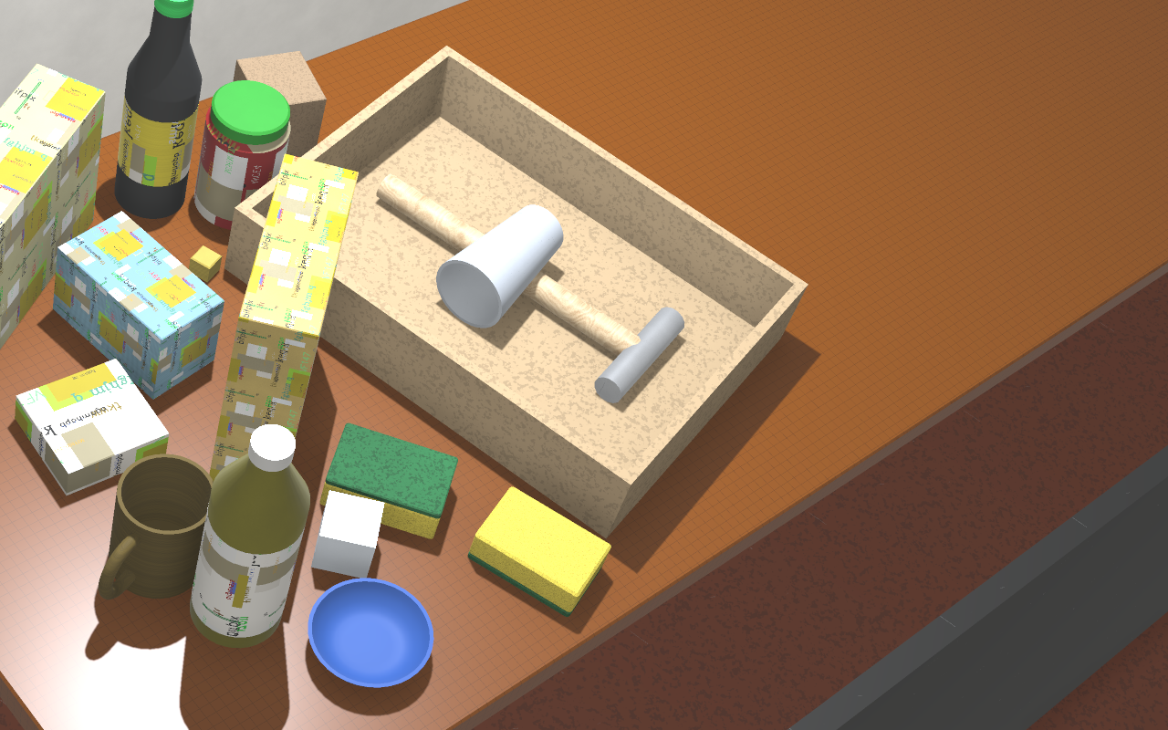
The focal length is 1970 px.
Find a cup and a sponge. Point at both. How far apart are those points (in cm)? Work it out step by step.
Cup: pixel (498, 266), depth ≈ 166.2 cm
Sponge: pixel (392, 477), depth ≈ 153.6 cm
Difference in the image plane ≈ 18.7 cm
Depth difference = 166.2 - 153.6 = 12.6 cm
Distance = √(difference in the image plane² + depth difference²) = √(18.7² + 12.6²) = 22.5 cm
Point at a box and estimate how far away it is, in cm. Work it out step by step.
Pixel: (137, 304)
Opposite edges: (68, 241), (205, 365)
Apparent span = √((205 - 68)² + (365 - 241)²) = 185 px
Actual span ≈ 14.5 cm
Distance = focal length × actual span / apparent span = 1970 × 14.5 / 185 = 154.4 cm
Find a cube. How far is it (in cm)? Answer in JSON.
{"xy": [204, 264], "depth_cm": 164.6}
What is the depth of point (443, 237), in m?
1.740
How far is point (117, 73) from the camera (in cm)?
203.8
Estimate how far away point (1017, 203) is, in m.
1.993
